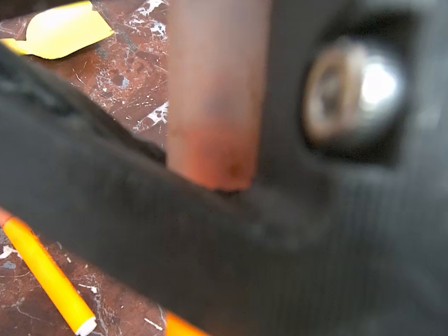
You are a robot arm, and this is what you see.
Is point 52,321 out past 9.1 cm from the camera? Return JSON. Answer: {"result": true}
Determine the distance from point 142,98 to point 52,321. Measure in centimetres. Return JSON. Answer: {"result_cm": 22.6}
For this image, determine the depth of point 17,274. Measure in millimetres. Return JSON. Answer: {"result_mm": 196}
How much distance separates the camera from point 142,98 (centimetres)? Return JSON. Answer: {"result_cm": 32.8}
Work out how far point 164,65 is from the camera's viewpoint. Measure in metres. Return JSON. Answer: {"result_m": 0.369}
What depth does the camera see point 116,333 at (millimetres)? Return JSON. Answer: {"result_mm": 196}
